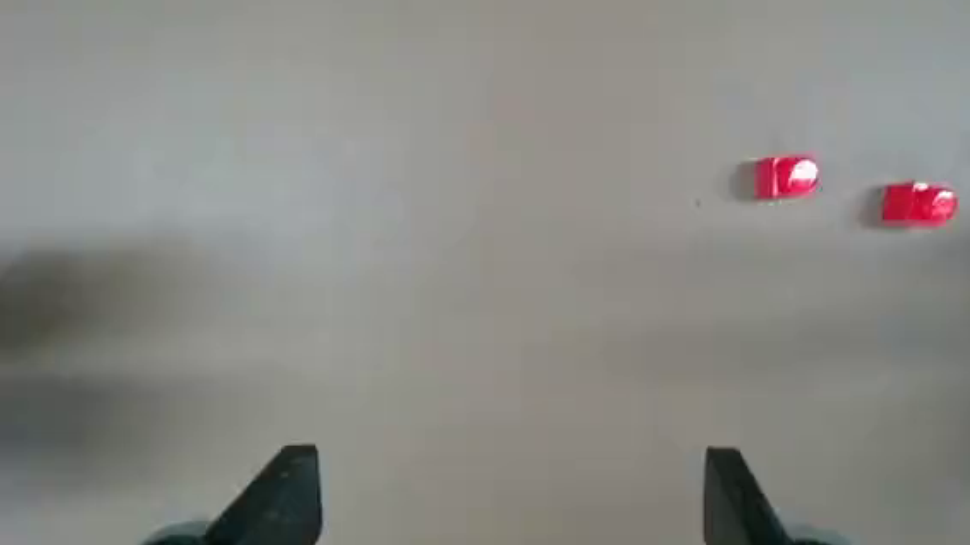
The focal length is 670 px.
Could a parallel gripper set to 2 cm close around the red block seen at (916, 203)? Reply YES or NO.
NO
